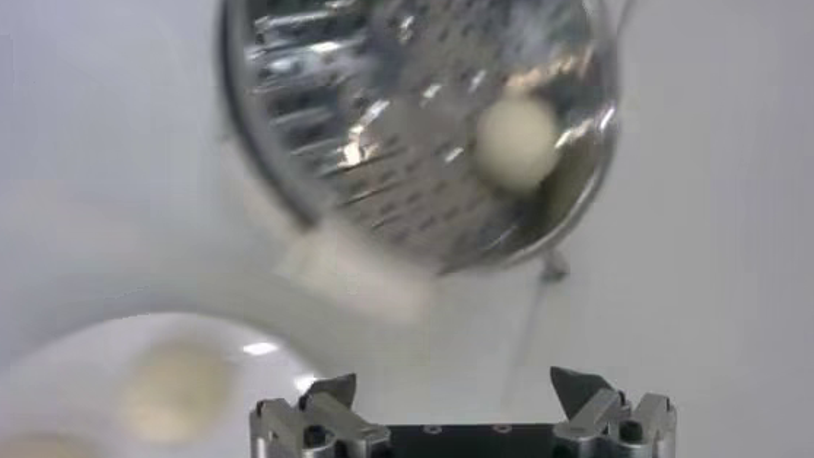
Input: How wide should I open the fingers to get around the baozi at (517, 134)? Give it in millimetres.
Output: ~64 millimetres
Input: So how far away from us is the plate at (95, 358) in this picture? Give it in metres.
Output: ~0.378 metres
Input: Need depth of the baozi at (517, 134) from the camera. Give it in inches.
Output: ~15.7 inches
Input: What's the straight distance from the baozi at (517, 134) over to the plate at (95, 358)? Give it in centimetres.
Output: ~38.4 centimetres
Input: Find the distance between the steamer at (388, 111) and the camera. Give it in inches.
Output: ~14.5 inches
